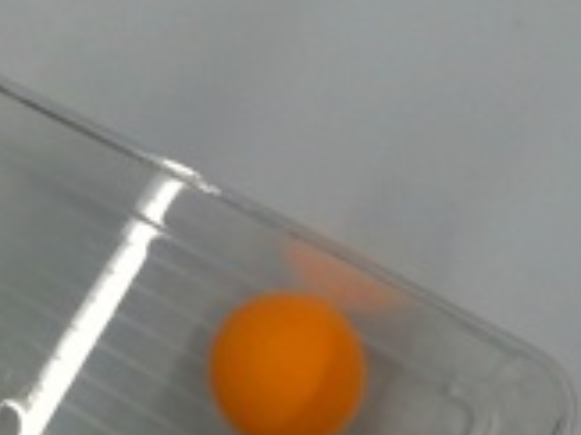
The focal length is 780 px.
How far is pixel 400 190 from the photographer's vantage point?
24.1 centimetres

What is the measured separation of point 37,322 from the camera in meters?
0.239

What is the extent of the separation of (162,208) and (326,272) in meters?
0.056

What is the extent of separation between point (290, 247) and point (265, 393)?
6.2 cm

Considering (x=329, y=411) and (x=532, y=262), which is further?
(x=532, y=262)

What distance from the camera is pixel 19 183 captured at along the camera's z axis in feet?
0.825

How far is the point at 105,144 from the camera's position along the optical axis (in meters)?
0.246

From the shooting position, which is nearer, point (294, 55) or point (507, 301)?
point (507, 301)

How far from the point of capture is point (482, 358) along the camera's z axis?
0.226m

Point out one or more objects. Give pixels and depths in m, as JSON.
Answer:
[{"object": "orange ball", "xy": [283, 372], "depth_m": 0.186}]

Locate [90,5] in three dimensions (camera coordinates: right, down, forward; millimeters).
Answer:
(-70, -74, 267)

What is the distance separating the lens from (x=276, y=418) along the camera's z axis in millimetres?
186

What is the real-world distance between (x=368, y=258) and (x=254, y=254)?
1.36 inches

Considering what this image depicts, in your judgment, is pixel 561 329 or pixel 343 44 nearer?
pixel 561 329

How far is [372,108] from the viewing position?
0.248 meters

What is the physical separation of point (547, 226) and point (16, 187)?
0.167 metres

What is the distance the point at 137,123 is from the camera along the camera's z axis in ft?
0.834

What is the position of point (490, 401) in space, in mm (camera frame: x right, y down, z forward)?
(56, 52, 223)
